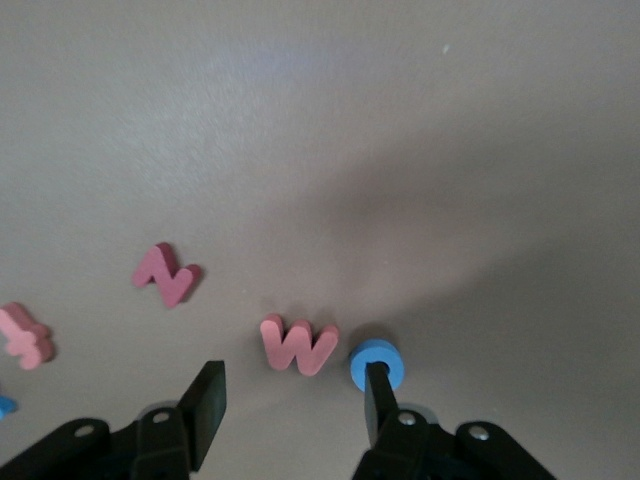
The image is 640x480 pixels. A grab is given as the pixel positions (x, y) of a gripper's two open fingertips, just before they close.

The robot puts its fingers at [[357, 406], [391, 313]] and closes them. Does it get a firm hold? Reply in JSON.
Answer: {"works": true}

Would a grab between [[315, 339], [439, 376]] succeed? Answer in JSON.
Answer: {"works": false, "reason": "blocked"}

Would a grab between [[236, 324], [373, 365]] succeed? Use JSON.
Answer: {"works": false, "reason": "blocked"}

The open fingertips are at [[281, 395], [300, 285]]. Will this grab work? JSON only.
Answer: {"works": true}

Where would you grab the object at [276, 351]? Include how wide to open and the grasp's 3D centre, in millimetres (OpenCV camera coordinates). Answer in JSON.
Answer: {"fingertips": [[289, 386], [306, 297]], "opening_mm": 47, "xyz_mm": [-12, 49, 185]}

